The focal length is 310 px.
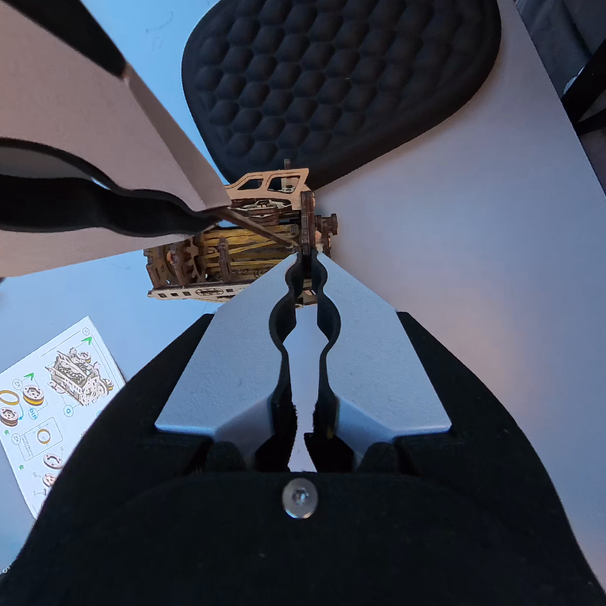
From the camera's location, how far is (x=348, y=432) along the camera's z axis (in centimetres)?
7.2

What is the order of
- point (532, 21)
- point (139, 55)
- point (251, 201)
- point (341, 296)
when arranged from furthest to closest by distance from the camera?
point (139, 55) > point (532, 21) > point (251, 201) > point (341, 296)

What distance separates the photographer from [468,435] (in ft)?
0.21

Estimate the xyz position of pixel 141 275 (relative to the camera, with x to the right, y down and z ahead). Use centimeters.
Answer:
(-12.2, -2.2, 23.6)

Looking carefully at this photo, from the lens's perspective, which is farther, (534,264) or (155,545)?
(534,264)

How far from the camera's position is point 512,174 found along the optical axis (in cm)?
17.8

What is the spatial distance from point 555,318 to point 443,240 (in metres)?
0.08

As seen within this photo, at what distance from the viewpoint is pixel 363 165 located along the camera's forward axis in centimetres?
19.3

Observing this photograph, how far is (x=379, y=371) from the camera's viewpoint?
7.7 centimetres

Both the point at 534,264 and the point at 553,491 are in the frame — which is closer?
the point at 553,491

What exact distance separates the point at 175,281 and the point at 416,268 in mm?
145

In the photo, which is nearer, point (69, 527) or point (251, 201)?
point (69, 527)

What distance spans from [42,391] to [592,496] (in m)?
0.41

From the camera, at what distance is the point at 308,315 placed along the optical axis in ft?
0.71

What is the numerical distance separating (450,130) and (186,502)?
0.713ft

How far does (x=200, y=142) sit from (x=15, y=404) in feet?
0.90

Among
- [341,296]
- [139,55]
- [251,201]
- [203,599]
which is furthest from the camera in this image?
[139,55]

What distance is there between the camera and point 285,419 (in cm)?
23.1

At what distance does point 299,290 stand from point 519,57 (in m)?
0.19

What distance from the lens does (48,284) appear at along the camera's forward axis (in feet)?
0.83

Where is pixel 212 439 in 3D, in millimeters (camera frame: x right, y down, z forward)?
(-18, 28, 66)

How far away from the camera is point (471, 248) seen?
0.19 metres

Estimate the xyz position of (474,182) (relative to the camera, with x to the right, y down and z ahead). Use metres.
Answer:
(0.106, -0.075, 0.182)
